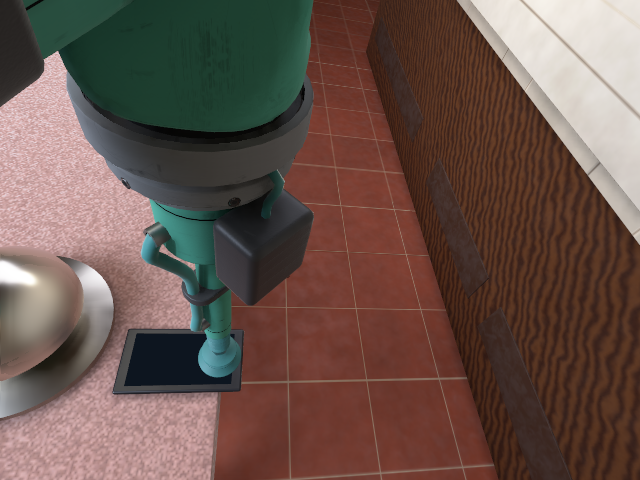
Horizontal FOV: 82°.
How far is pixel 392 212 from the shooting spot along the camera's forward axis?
1.99 metres

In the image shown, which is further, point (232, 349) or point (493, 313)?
point (493, 313)

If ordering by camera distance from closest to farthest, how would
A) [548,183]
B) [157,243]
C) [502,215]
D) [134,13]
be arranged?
[134,13] → [157,243] → [548,183] → [502,215]

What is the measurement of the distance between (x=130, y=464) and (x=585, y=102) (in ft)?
4.01

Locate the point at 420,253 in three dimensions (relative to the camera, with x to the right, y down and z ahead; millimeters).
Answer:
(502, 67, 1846)

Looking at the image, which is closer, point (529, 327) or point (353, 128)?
point (529, 327)

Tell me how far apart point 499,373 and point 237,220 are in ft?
4.65

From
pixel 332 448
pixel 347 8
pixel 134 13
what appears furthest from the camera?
pixel 347 8

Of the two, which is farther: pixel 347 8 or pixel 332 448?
pixel 347 8

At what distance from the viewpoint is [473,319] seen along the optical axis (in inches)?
57.52

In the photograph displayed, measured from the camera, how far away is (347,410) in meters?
1.32

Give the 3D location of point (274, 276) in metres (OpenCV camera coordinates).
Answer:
(-0.017, 0.014, 0.142)

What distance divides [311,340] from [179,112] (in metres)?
1.44

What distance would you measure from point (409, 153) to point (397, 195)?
0.27m

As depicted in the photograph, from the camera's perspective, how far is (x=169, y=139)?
97mm

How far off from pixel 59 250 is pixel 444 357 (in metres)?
1.38

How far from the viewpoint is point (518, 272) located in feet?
4.04

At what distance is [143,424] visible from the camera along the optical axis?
51.3 centimetres

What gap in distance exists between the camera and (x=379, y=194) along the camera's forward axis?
2058mm

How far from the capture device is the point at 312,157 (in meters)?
2.15

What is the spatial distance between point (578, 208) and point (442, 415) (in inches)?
33.85

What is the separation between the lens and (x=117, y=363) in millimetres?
555

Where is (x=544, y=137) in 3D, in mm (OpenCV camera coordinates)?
(699, -319, 1152)
